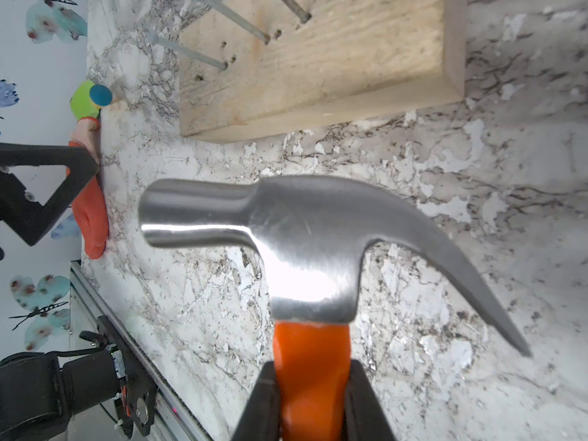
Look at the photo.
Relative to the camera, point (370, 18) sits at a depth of 12 centimeters.
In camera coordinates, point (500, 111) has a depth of 13 centimeters.
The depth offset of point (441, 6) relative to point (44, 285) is -50 centimeters.
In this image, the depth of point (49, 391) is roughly 35 centimeters.
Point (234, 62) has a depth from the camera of 19 centimeters.
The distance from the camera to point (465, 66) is 14 centimeters.
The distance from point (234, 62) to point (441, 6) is 13 centimeters.
